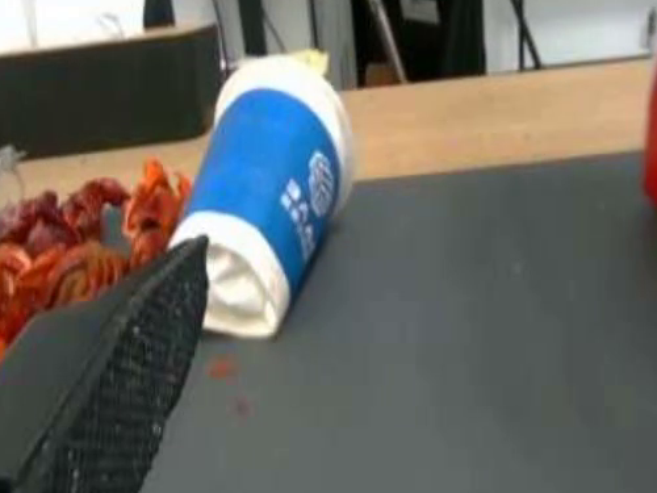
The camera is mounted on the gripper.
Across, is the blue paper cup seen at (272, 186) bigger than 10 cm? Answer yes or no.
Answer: No.
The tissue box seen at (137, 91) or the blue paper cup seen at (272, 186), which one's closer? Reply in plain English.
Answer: For the blue paper cup seen at (272, 186) versus the tissue box seen at (137, 91), closer to the camera is the blue paper cup.
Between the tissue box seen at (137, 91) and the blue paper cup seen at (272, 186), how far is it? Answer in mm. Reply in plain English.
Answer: Measured in 3D, the distance from the blue paper cup seen at (272, 186) to the tissue box seen at (137, 91) is 345 mm.
